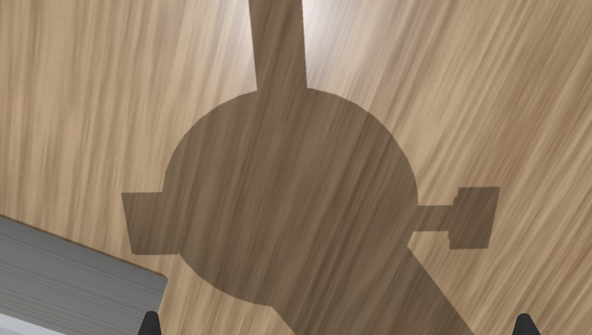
> Check whether pixel (x=253, y=123) lies at a greater depth than pixel (x=426, y=264). (Y/N)
N
> Say the depth of pixel (x=156, y=81).
0.15 meters
> Estimate the distance between the camera and pixel (x=528, y=169).
0.17 meters
> Along the viewing direction, how far away is pixel (x=42, y=245)?
0.17 meters
